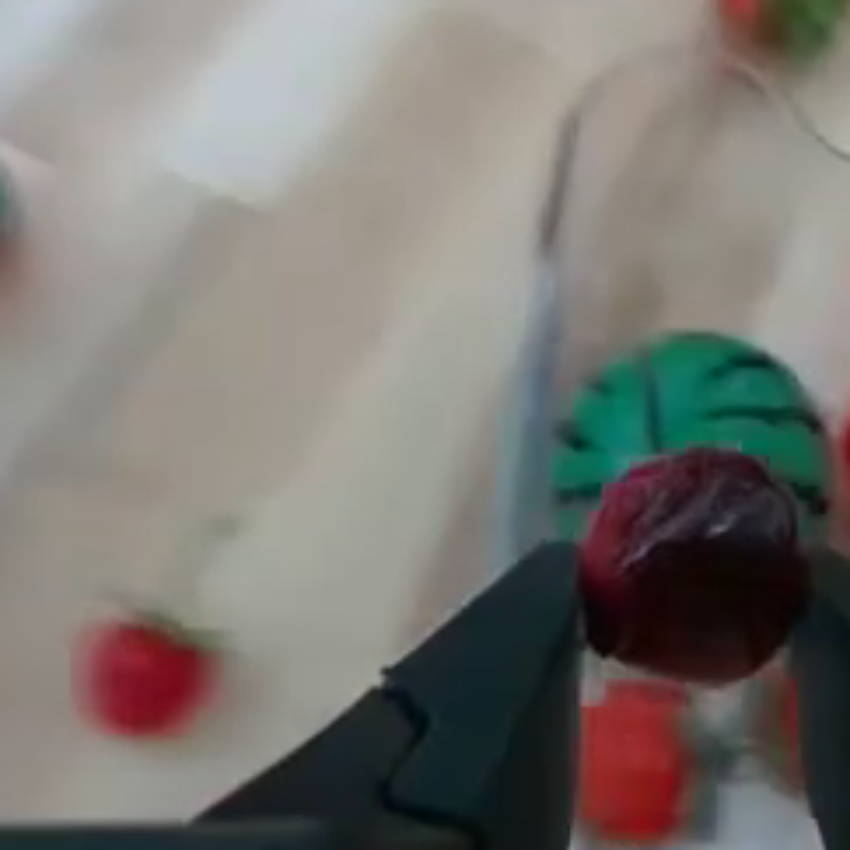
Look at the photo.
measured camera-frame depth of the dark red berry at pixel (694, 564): 10 centimetres
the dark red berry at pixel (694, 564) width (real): 2 centimetres
